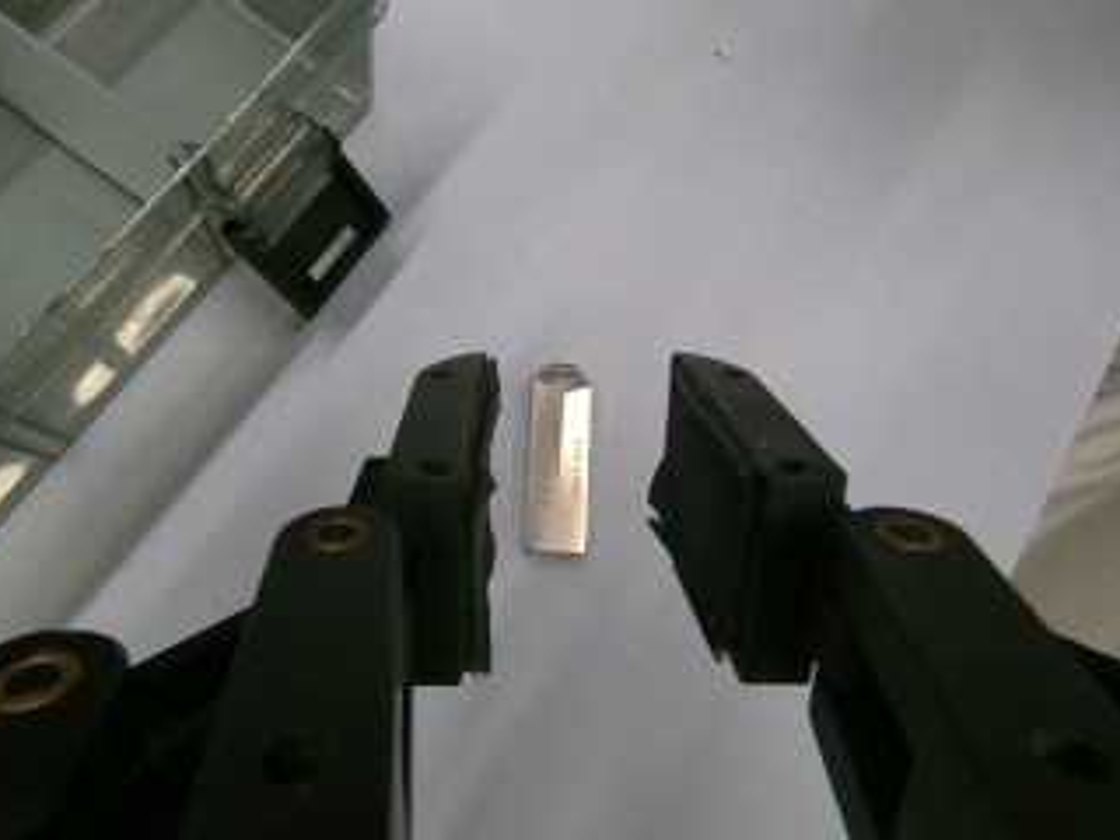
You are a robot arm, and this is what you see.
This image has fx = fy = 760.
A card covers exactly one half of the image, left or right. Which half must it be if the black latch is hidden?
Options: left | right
left
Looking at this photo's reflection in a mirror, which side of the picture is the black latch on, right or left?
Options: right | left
right
